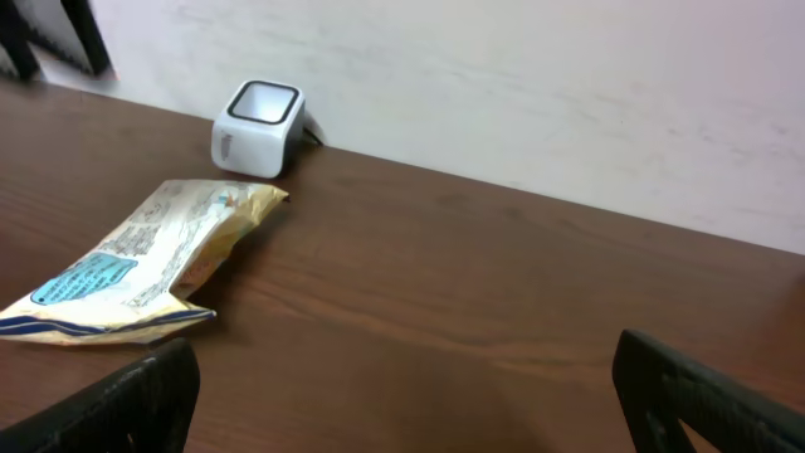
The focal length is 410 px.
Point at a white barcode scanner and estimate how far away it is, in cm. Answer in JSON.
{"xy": [258, 126], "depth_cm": 48.1}
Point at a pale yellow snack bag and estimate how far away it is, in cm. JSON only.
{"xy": [113, 301], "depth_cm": 24.7}
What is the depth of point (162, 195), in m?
0.37
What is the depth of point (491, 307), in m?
0.38
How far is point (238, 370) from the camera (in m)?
0.27
